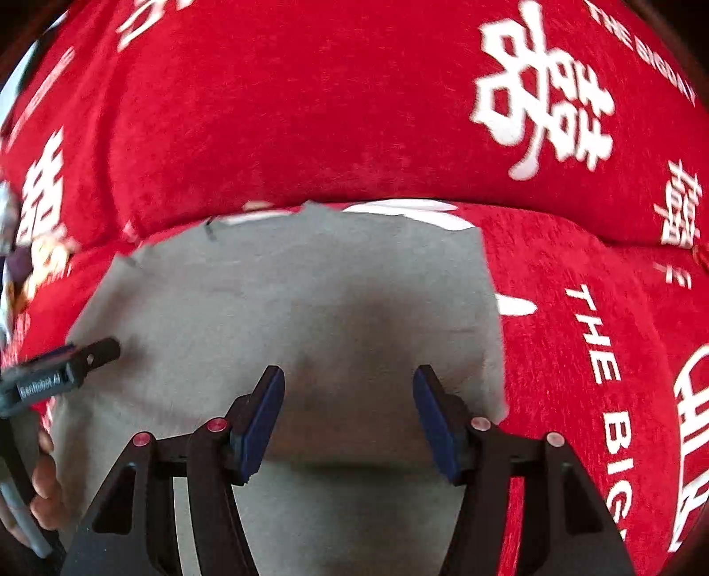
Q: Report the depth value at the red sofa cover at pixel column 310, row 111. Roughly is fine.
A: roughly 197 mm
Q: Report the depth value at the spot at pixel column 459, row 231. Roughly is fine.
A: roughly 210 mm
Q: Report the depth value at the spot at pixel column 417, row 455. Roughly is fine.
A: roughly 119 mm
